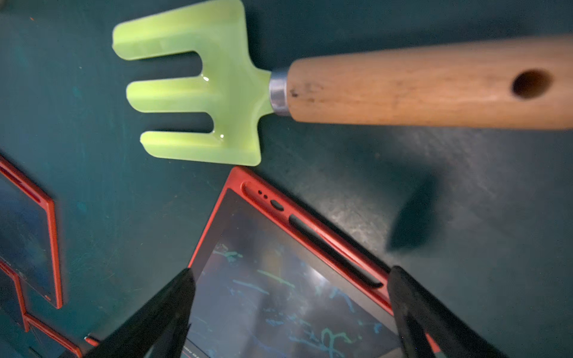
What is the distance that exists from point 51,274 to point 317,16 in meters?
0.420

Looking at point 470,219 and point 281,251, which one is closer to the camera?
point 470,219

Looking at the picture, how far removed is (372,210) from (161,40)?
13.6 centimetres

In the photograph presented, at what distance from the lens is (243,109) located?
0.100 metres

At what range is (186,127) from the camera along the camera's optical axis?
12.2 cm

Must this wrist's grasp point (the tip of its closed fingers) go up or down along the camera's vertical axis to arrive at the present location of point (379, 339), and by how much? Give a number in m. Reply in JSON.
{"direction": "down", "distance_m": 0.053}

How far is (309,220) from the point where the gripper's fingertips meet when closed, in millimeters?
31

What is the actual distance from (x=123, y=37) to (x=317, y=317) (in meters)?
0.201

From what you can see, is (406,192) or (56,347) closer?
(406,192)

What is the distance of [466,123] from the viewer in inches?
2.57

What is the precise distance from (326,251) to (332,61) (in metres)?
0.095

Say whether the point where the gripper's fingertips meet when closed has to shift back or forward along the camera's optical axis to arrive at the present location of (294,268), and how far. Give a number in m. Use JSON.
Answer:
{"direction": "forward", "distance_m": 0.036}

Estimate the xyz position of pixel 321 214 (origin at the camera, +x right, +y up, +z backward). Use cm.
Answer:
(1.9, -2.5, -11.3)

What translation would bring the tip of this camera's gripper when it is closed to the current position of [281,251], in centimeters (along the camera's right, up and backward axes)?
(-0.4, 0.0, -3.5)

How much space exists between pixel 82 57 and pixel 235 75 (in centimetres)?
11.7

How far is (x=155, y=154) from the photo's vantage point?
0.132 m

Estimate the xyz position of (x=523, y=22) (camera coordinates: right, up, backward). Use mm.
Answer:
(77, 44, -64)

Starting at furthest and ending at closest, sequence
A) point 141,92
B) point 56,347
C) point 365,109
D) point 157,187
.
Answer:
1. point 56,347
2. point 157,187
3. point 141,92
4. point 365,109

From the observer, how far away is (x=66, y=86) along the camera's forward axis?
0.471ft

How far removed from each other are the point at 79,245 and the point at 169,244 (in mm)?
139

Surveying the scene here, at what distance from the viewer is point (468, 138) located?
0.266 ft

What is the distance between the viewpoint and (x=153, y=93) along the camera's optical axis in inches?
4.61

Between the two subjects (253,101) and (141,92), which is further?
(141,92)

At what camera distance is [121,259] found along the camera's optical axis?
0.652 feet

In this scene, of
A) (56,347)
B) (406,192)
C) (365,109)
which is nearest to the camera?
(365,109)

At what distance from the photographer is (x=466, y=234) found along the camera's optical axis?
0.093m

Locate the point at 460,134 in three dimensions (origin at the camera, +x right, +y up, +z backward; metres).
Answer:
(0.070, 0.012, -0.082)
